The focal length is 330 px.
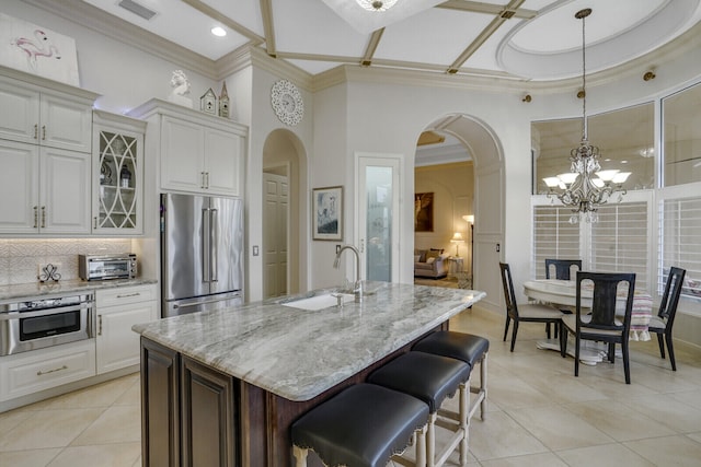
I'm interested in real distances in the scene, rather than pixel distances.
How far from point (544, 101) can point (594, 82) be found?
23.7 inches

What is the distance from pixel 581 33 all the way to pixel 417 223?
685 cm

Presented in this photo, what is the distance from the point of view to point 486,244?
17.7 feet

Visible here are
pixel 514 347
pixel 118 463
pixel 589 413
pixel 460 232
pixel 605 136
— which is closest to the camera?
pixel 118 463

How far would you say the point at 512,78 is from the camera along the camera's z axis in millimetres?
4641

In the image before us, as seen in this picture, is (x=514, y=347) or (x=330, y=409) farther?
(x=514, y=347)

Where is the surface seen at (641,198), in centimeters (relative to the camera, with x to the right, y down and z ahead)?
(373, -45, 429)

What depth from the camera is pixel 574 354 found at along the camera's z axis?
3295mm

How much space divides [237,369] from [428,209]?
371 inches

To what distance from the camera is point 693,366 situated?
10.7 ft

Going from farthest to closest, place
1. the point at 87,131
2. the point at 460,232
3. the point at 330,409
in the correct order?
1. the point at 460,232
2. the point at 87,131
3. the point at 330,409

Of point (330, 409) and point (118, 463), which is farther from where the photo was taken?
point (118, 463)

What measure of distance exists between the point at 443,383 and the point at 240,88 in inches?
154

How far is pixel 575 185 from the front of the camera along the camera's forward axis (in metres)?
3.78

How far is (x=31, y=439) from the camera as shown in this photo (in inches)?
85.4

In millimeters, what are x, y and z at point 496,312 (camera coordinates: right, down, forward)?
(2267, 1222, 5180)

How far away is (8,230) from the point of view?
2572 mm

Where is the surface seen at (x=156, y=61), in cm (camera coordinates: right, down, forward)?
(-217, -192, 372)

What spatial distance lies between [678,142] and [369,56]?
12.4 ft

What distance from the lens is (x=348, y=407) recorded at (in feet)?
4.24

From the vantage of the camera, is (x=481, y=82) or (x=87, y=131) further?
(x=481, y=82)

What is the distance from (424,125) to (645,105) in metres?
2.82

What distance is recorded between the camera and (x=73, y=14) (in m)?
3.12
